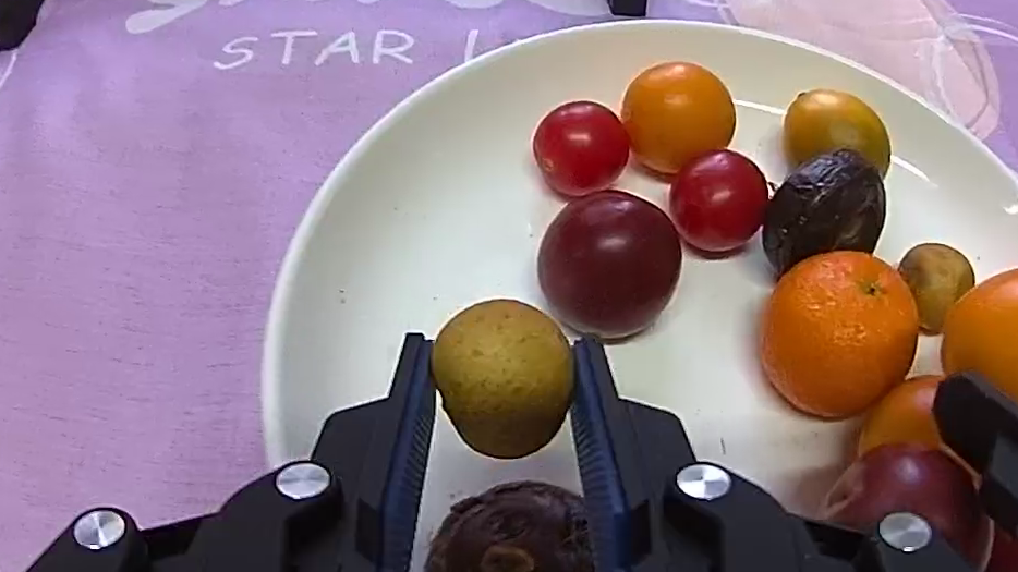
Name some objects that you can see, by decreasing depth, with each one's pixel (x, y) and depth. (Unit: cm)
- red cherry tomato: [580, 148]; 20.5 cm
- red cherry tomato: [718, 199]; 19.0 cm
- red cherry tomato: [608, 264]; 16.7 cm
- red cherry tomato: [928, 483]; 10.0 cm

